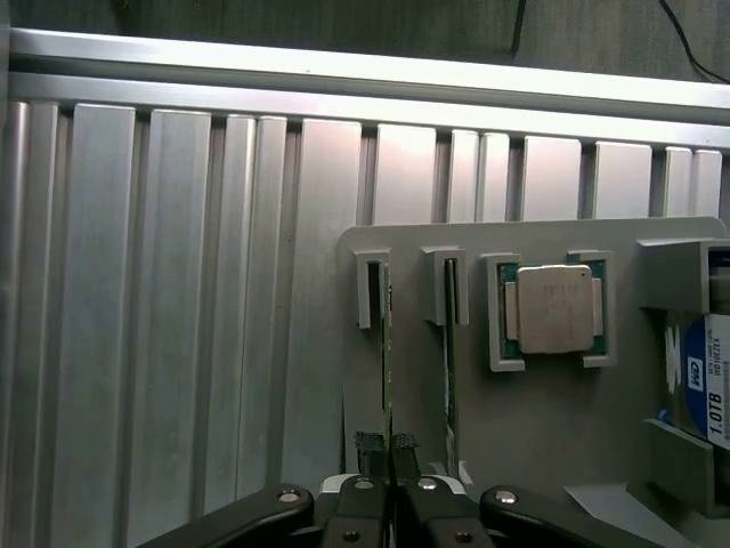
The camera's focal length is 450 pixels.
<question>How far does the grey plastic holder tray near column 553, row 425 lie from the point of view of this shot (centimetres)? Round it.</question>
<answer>Approx. 23 centimetres.</answer>
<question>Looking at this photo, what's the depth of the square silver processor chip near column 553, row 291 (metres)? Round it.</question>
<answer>Approx. 0.22 metres.</answer>
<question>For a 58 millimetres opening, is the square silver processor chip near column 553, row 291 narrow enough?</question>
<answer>Yes.</answer>
